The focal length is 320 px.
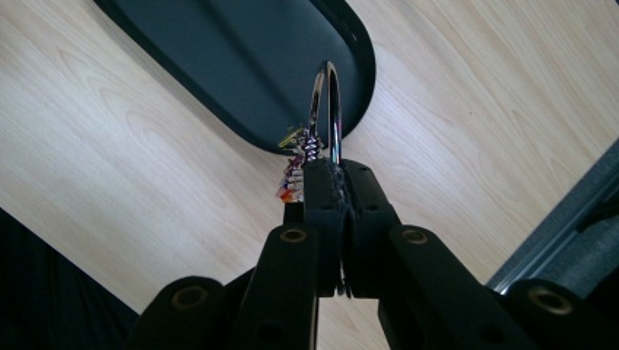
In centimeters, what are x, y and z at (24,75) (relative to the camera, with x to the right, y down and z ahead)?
(-25.3, -8.9, 28.0)

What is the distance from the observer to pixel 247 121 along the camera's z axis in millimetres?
307

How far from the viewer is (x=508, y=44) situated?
0.343m

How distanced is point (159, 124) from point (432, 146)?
277 millimetres

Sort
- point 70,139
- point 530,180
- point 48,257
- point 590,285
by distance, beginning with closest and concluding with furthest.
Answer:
point 70,139 < point 48,257 < point 530,180 < point 590,285

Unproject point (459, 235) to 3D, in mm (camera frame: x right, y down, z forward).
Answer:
(168, 68, 354)

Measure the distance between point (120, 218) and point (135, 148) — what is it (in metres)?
0.068

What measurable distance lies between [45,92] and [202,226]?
18.4 centimetres

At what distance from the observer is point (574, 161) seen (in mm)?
368

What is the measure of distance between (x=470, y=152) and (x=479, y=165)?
1.8 centimetres

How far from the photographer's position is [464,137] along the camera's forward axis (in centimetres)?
34.5

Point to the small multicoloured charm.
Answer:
[292,181]

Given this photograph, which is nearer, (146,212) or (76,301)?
(146,212)

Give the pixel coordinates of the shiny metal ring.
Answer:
(327, 110)

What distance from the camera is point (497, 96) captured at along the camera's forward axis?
13.64 inches

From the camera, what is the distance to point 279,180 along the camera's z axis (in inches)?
12.52

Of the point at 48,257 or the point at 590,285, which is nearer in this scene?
the point at 48,257

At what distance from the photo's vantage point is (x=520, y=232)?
1.199 ft

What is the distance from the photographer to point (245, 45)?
0.983 ft
